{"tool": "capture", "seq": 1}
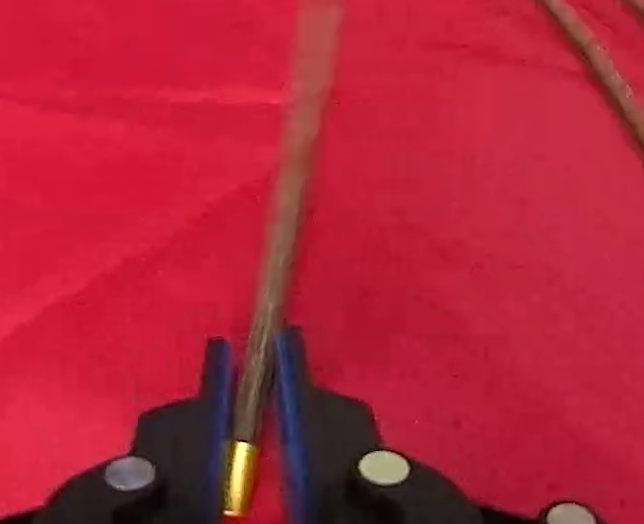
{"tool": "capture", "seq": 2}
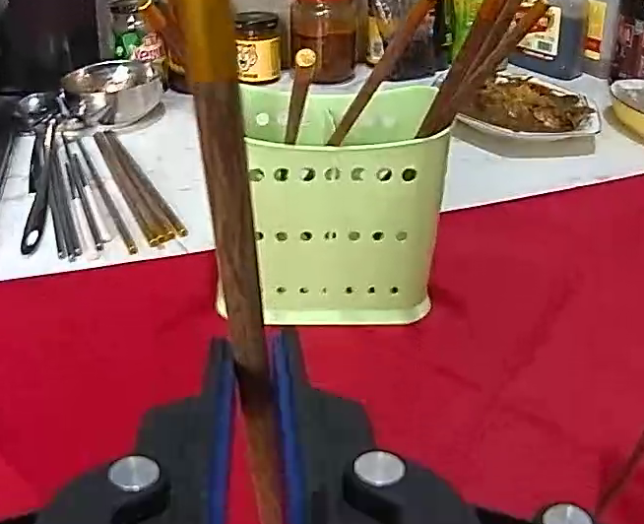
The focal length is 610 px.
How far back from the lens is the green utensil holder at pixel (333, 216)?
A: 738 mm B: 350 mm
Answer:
B
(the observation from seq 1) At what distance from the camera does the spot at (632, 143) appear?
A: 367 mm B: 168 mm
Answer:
B
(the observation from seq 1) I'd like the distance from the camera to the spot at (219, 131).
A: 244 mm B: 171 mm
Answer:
B
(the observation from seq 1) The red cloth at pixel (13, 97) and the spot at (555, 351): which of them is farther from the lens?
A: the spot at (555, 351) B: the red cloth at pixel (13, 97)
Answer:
B
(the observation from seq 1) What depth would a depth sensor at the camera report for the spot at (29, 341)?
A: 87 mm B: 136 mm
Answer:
B
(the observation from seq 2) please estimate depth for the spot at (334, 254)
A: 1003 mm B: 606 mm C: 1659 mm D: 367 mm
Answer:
D
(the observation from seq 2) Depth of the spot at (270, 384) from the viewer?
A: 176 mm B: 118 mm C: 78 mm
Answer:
B
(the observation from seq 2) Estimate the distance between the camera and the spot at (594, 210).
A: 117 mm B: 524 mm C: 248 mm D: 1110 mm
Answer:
B
